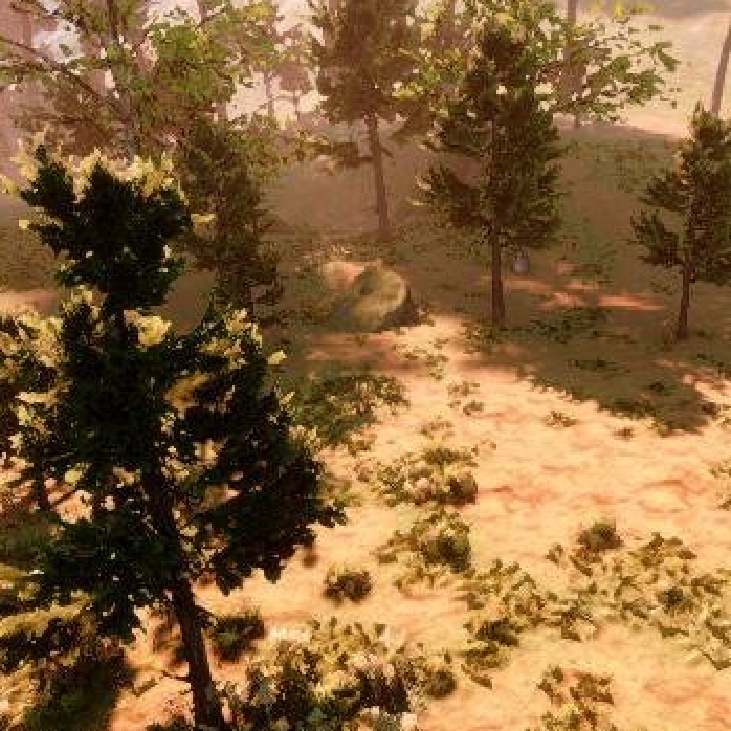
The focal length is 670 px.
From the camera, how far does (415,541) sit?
1069 centimetres

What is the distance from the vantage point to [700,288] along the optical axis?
22615mm

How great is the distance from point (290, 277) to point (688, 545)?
59.2 feet

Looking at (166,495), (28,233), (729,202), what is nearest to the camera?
(166,495)

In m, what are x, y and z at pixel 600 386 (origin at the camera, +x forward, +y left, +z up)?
(15.41, -5.66, -0.48)

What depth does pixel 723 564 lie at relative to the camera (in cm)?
920

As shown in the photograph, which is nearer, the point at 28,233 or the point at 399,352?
the point at 399,352

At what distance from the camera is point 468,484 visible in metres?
11.6

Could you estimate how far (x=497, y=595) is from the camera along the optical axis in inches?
366

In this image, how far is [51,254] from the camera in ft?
102

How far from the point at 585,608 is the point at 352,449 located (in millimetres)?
6086

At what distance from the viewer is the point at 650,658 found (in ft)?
25.7

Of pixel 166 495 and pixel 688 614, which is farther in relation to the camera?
pixel 688 614

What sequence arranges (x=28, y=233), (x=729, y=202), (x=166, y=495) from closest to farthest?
(x=166, y=495) < (x=729, y=202) < (x=28, y=233)

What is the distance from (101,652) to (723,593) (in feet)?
25.9

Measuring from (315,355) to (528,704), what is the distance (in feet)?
41.6

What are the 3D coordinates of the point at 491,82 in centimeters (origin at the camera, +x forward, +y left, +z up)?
(1777, -352, 784)

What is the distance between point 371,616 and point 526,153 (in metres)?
12.8

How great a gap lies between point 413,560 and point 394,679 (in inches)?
99.3

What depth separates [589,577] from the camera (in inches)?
368

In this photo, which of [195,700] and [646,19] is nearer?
[195,700]

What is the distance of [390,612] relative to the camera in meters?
9.34

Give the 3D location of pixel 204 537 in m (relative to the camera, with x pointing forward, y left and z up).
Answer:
(6.80, 1.47, -1.61)
